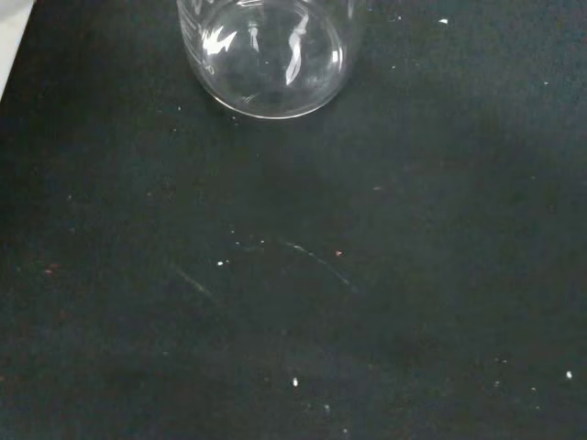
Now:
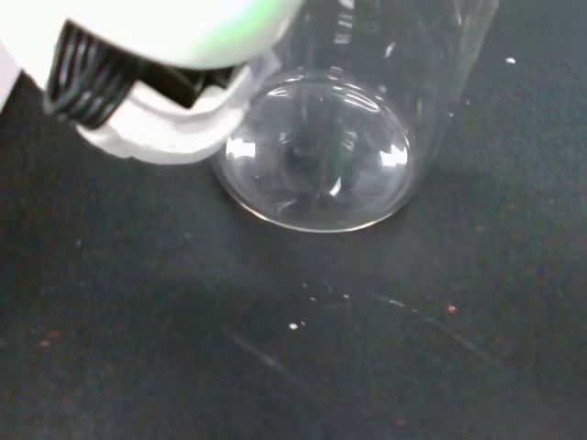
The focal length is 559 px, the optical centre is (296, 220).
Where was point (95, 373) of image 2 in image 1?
[82, 292]
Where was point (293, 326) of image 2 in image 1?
[220, 263]
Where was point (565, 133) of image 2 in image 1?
[472, 99]
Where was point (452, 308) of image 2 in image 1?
[339, 253]
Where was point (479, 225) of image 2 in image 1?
[375, 185]
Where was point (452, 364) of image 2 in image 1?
[329, 293]
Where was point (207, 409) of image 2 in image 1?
[156, 318]
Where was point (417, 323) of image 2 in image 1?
[310, 263]
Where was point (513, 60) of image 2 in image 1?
[445, 22]
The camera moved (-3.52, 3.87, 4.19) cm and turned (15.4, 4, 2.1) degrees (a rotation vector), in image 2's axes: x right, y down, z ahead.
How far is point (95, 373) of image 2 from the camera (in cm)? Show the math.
Same point in image 1: (82, 292)
Lens distortion: small
Corrected for the turn = (82, 292) rotated by (-15.4, -4, -2.1) degrees = (23, 469)
Disparity in y = 469 - 373 = 96 px
Pixels from centre = 469 - 220 = 249 px
Depth = (focal length * move down - pixels from centre * move ahead) / disparity = (559 * 3.87 - 249 * 4.19) / 96 = (2163.33 - 1043.31) / 96 = 1120.02 / 96 = 11.7 cm
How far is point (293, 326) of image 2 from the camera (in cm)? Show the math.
Same point in image 1: (220, 263)
Lens distortion: small
Corrected for the turn = (220, 263) rotated by (-15.4, -4, -2.1) degrees = (178, 427)
Disparity in x = 178 - 293 = -115 px
Pixels from centre = 178 - 296 = -118 px
Depth = (focal length * move right - pixels from centre * move ahead) / disparity = (559 * (-3.52) - (-118) * 4.19) / (-115) = (-1967.68 - (-494.42)) / (-115) = -1473.26 / (-115) = 12.8 cm
